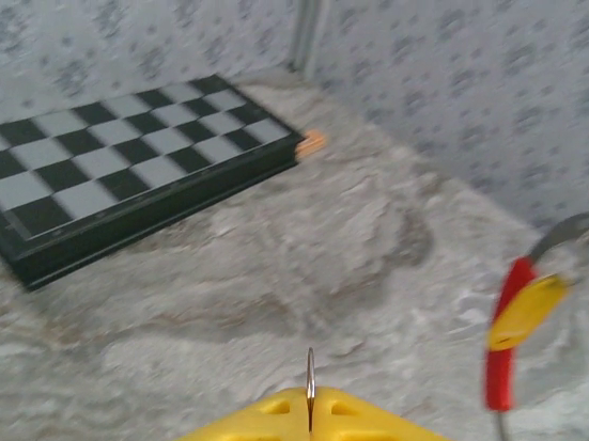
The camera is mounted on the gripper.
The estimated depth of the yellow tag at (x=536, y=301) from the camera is 0.18 m.
